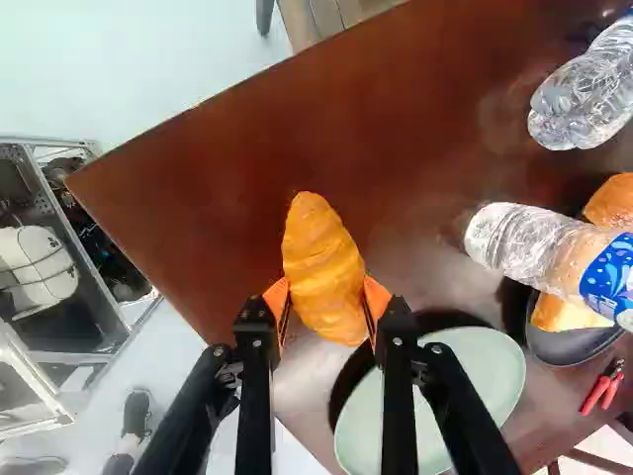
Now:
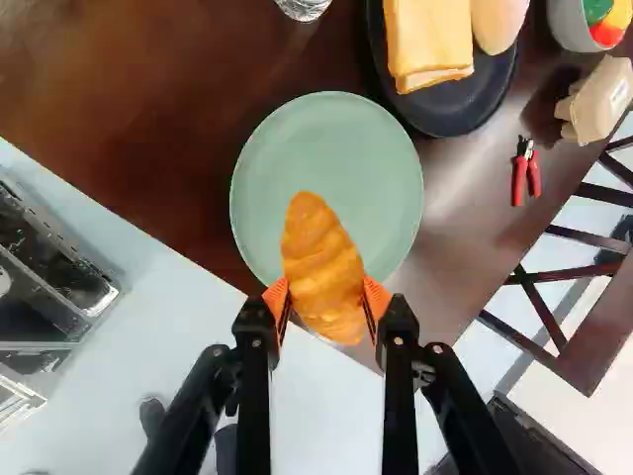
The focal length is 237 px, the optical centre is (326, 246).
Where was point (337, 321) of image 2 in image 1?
moved
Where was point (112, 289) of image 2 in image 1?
[153, 290]
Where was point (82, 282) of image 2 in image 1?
[130, 279]
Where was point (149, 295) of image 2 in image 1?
hidden
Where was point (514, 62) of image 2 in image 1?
out of view
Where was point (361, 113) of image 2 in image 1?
[494, 343]
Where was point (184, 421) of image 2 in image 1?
on the gripper
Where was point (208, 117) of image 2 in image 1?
hidden
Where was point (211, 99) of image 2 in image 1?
hidden
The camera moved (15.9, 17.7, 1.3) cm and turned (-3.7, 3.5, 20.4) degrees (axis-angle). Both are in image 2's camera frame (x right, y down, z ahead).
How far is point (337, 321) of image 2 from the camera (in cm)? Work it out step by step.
In image 1: it moved, so can't triangulate
Estimated depth ≈ 17.6 cm
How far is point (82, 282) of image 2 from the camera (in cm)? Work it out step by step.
In image 1: (130, 279)
Lens distortion: too large to triangulate
Estimated depth ≈ 75.7 cm
